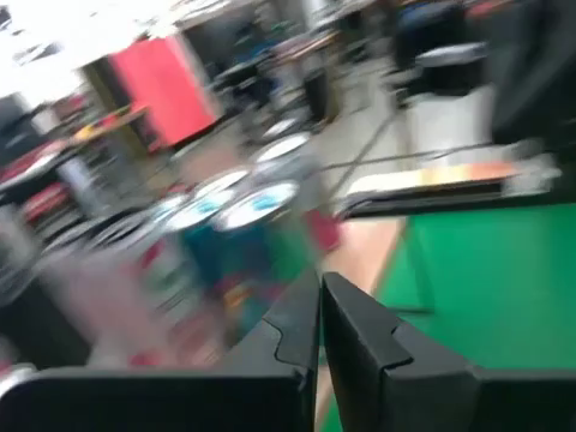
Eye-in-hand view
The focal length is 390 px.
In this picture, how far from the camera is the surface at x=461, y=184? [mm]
705 mm
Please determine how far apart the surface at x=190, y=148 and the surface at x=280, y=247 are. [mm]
5059 mm
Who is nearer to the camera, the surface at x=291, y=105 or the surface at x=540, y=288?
the surface at x=540, y=288
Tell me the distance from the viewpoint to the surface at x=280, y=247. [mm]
250 mm
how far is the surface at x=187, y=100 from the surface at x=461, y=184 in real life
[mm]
4732 mm
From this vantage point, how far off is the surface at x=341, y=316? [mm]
81 mm
